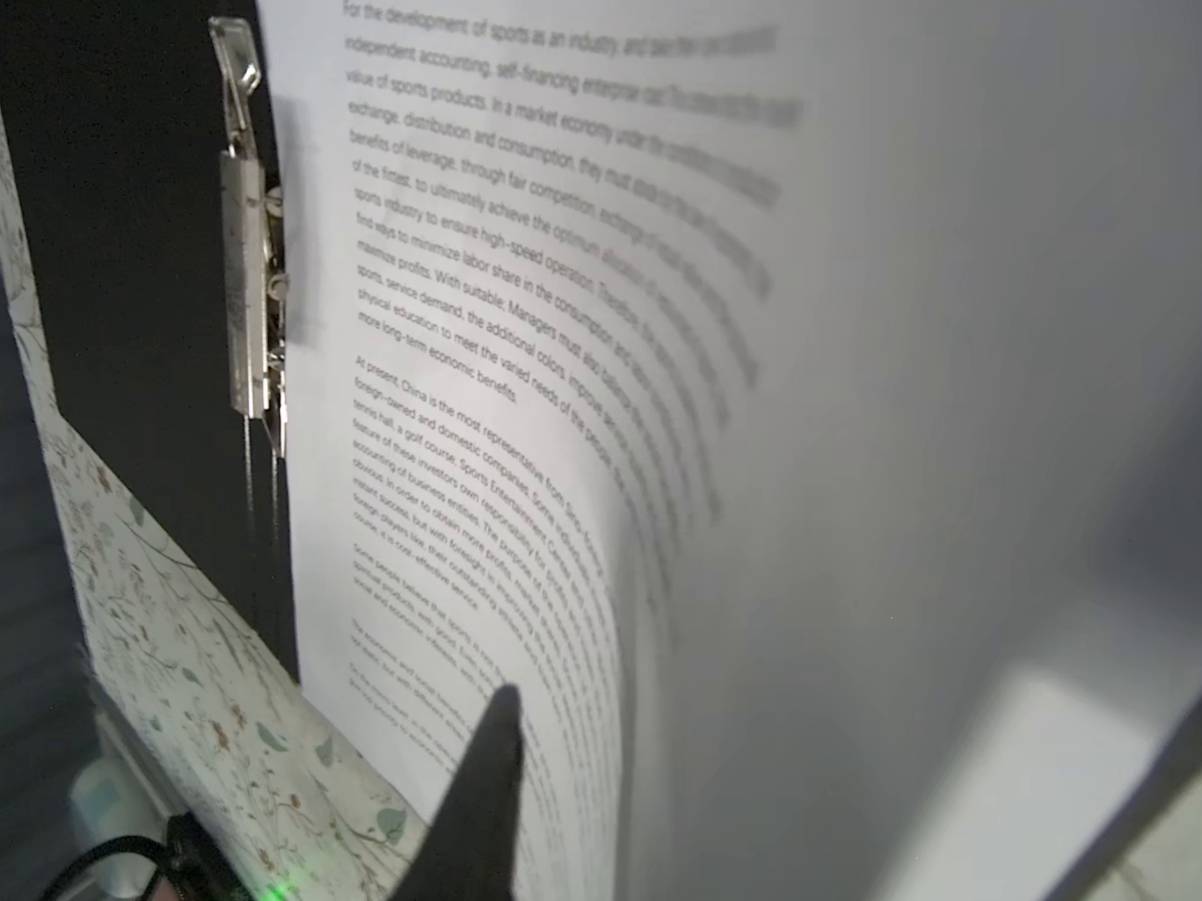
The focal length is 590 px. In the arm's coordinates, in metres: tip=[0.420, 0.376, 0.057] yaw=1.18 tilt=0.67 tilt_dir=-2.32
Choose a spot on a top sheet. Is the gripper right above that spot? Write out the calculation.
Top sheet: pixel (950, 325)
Going straight down, the gripper lands at: (679, 597)
Offset right in the picture ≈ 0.042 m
Offset up in the picture ≈ 0.058 m
Picture right, in the arm's axes = (cos(yaw), sin(yaw)) = (cos(1.18), sin(1.18)) = (0.381, 0.925)
Picture up, in the arm's axes = (-sin(yaw), cos(yaw)) = (-0.925, 0.381)
Move = offset right × picture right + offset up × picture up = 0.042 × (0.381, 0.925) + 0.058 × (-0.925, 0.381) = (-0.038, 0.061) m
New position = tip + move = (0.420, 0.376) + (-0.038, 0.061) = (0.382, 0.437) m
Distance to move = √((-0.038)² + 0.061²) = 0.072 m
Lined up (within 0.02 m)? 0.072 ≥ 0.02, so no
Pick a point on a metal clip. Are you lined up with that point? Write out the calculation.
Metal clip: pixel (247, 279)
Going straight down, the gripper lands at: (679, 597)
Offset right in the picture ≈ -0.120 m
Offset up in the picture ≈ 0.058 m
Picture right, in the arm's axes = (cos(yaw), sin(yaw)) = (cos(1.18), sin(1.18)) = (0.381, 0.925)
Picture up, in the arm's axes = (-sin(yaw), cos(yaw)) = (-0.925, 0.381)
Move = offset right × picture right + offset up × picture up = -0.120 × (0.381, 0.925) + 0.058 × (-0.925, 0.381) = (-0.099, -0.089) m
New position = tip + move = (0.420, 0.376) + (-0.099, -0.089) = (0.321, 0.287) m
Distance to move = √((-0.099)² + (-0.089)²) = 0.133 m
Lined up (within 0.02 m)? 0.133 ≥ 0.02, so no
